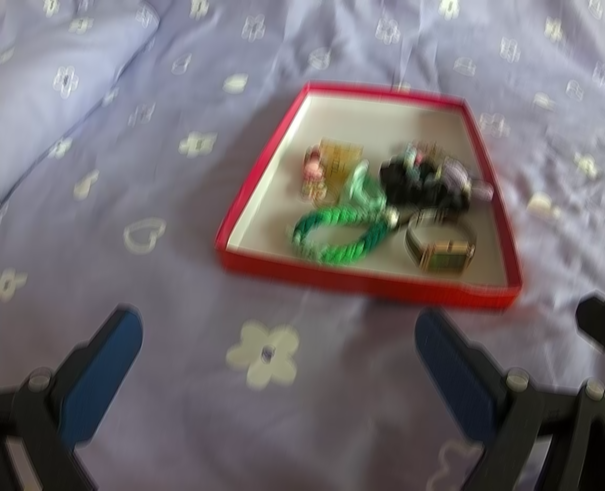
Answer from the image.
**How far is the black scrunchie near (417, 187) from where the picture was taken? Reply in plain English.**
The depth of the black scrunchie near (417, 187) is 0.260 metres.

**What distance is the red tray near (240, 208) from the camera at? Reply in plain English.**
The camera is separated from the red tray near (240, 208) by 0.250 metres.

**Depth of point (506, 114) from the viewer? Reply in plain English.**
From the look of it, point (506, 114) is 0.361 metres from the camera.

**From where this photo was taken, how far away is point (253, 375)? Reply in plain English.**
From the look of it, point (253, 375) is 0.175 metres from the camera.

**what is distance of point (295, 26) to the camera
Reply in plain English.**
Point (295, 26) lies at roughly 0.466 metres from the camera.

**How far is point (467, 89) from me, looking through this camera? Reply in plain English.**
The camera sees point (467, 89) at a depth of 0.398 metres.

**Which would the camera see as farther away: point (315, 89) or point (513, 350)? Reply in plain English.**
Of the pair point (315, 89) and point (513, 350), the one farther out is point (315, 89).

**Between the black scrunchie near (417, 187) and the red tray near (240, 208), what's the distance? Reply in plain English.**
From the black scrunchie near (417, 187) to the red tray near (240, 208) it is 0.147 metres.

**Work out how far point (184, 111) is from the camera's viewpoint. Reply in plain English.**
The camera's distance to point (184, 111) comes out to 0.397 metres.

